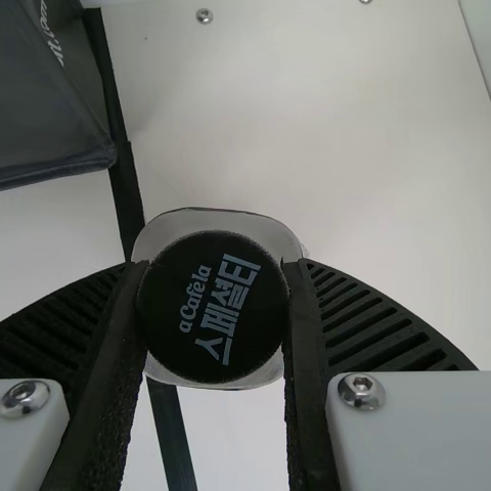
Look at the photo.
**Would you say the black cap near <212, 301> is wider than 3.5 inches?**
Nope

